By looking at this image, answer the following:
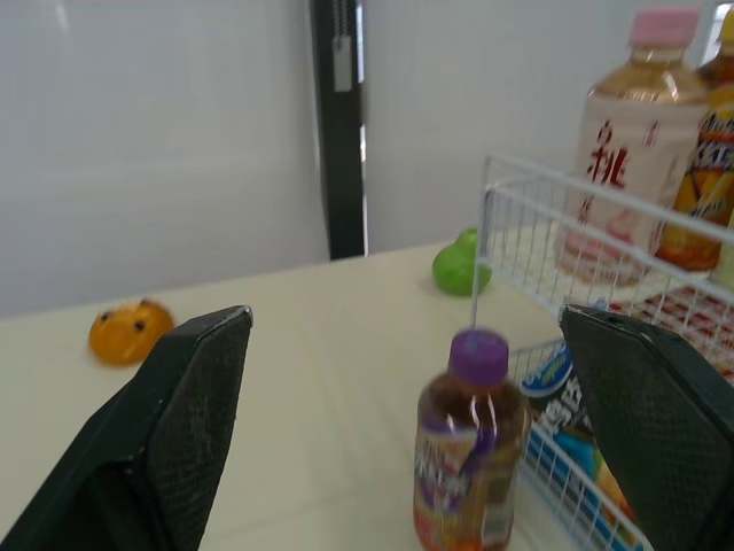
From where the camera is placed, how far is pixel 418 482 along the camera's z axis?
265mm

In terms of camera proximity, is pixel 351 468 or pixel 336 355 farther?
pixel 336 355

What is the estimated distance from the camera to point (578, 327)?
0.094 metres

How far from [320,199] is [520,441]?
0.640m

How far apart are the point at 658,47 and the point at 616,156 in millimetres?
58

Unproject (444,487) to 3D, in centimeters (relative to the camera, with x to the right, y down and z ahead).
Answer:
(4.1, 11.5, 24.6)

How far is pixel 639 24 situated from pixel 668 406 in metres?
0.247

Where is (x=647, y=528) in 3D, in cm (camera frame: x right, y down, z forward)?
(4.6, 4.2, 7.4)

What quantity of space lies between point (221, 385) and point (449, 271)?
0.500 metres

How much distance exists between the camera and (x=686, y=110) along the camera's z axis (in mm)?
236

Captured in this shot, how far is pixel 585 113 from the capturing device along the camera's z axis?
260mm

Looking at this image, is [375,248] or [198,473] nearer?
[198,473]

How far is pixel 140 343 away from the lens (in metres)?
0.466

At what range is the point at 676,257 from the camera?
0.966 ft

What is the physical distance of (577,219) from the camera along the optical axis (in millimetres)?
281

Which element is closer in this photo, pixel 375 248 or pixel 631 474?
pixel 631 474

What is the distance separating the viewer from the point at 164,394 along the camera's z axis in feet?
0.212

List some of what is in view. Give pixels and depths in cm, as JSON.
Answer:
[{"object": "purple-capped bottle", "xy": [470, 459], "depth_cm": 23.1}]
